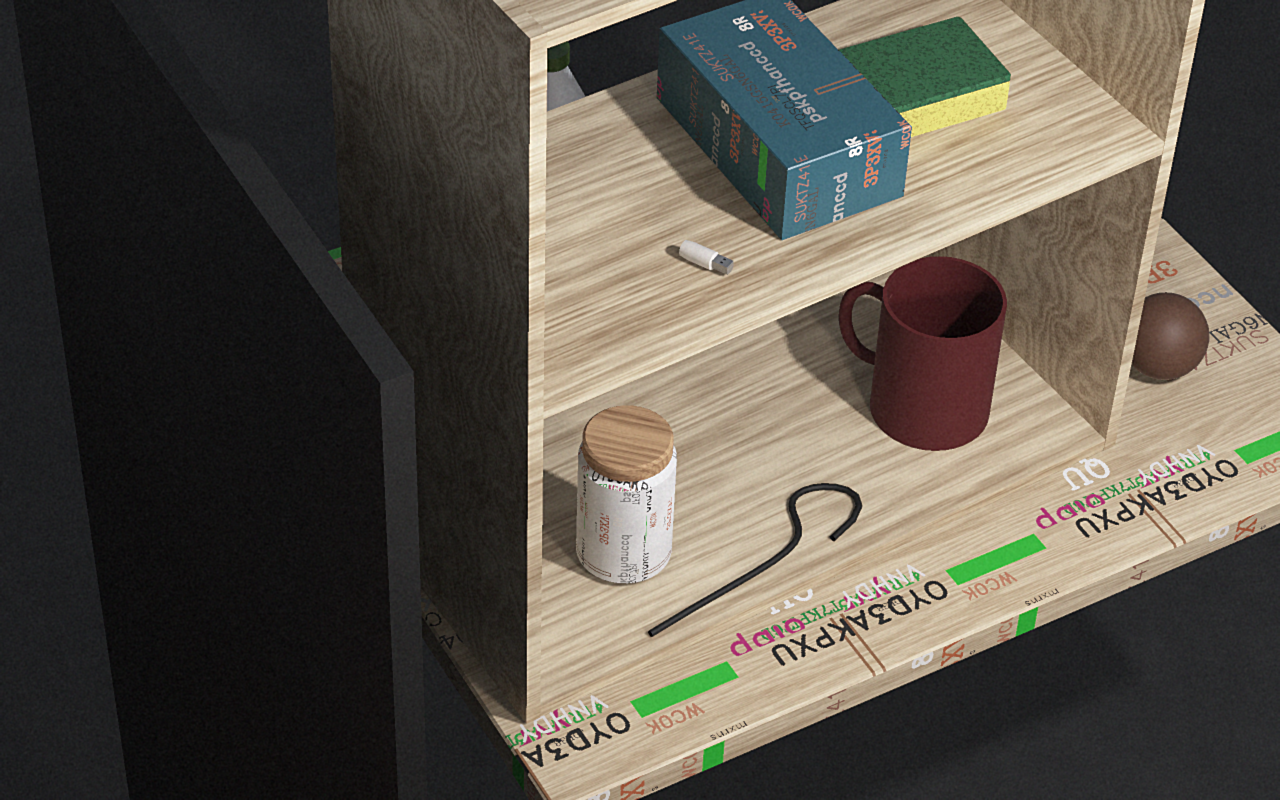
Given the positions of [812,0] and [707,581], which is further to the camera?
[812,0]

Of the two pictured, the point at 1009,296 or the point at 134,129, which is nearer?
the point at 134,129

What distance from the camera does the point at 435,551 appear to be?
2078 millimetres

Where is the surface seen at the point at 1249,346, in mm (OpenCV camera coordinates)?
(474, -42, 2338)

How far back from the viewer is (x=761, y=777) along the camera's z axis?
2.91 m

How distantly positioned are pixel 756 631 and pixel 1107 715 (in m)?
0.96

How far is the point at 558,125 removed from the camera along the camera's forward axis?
2.03 meters

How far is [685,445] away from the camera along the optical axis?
2.23 m

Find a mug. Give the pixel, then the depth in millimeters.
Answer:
(924,369), 2174 millimeters

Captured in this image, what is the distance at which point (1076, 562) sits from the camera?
7.125ft

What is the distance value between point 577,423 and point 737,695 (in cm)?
27.3

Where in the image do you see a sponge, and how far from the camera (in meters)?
(934, 74), 2.034 meters

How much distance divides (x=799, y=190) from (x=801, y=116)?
53 mm

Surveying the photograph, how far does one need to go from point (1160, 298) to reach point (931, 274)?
0.617 ft

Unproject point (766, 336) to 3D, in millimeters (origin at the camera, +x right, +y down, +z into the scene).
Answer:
(97, -49, 2312)

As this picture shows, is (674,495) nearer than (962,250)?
Yes

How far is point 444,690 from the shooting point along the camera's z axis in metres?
2.98

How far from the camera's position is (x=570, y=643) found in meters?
2.09

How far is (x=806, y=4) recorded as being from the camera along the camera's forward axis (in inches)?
148.99
